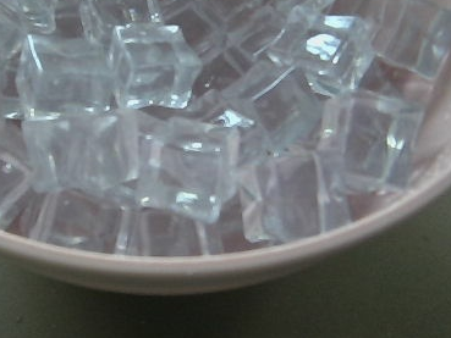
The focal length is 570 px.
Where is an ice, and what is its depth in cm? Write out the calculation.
Pixel: (157, 68)
Opposite edges: (110, 65), (201, 65)
Apparent size = 201 - 110 = 91 px
Actual size ≈ 3.0 cm
Depth = focal length · actual size / apparent size = 570 · 3.0 / 91 = 18.8 cm
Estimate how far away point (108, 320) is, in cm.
19.7
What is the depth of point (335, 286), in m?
0.20
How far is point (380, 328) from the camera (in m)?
0.19
